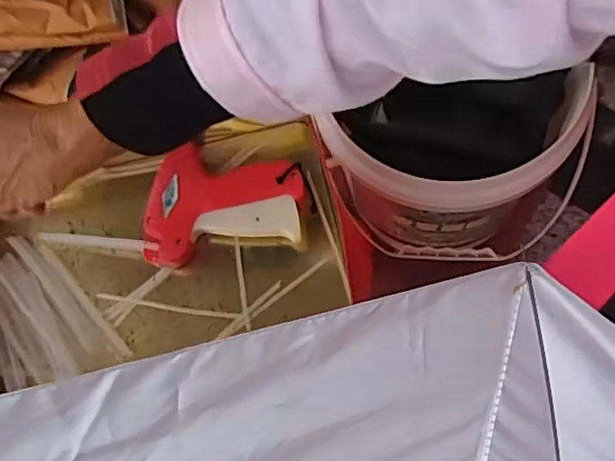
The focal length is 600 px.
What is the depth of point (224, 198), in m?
0.472
